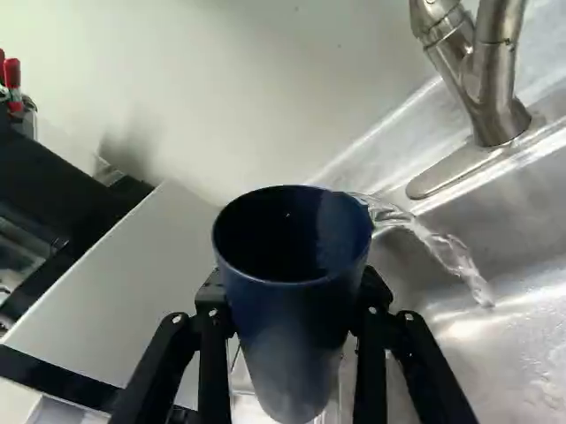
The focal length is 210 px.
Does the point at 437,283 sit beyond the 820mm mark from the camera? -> No.
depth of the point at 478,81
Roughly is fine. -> About 204mm.
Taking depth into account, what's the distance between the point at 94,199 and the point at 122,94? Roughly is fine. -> About 221mm.
